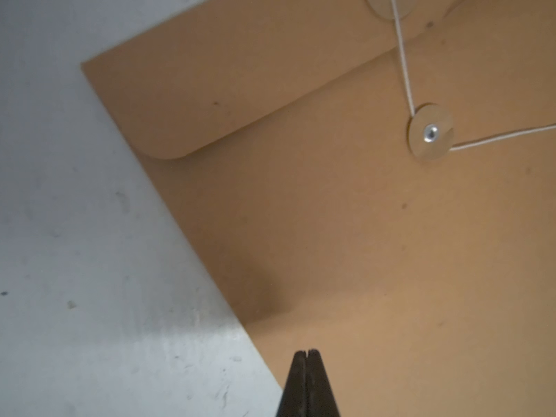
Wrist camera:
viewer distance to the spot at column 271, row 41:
9.6 cm.
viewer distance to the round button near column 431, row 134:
11.0 cm.
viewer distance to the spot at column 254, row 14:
9.4 cm.
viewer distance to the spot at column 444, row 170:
11.5 cm.
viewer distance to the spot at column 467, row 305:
13.3 cm.
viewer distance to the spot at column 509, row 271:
13.2 cm.
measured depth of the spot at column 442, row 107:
10.9 cm.
